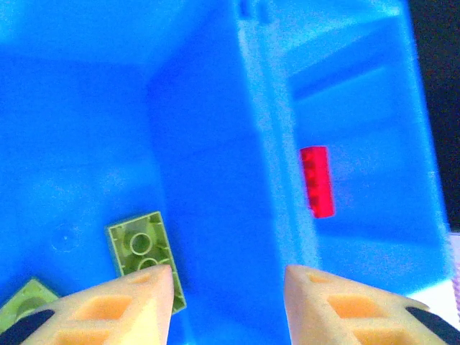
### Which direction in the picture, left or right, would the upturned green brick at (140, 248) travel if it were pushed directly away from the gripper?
Left

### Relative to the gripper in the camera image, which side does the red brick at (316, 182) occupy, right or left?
Right

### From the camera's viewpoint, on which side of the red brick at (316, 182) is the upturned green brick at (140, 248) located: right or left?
Left

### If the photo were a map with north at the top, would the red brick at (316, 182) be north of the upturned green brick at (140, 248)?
Yes

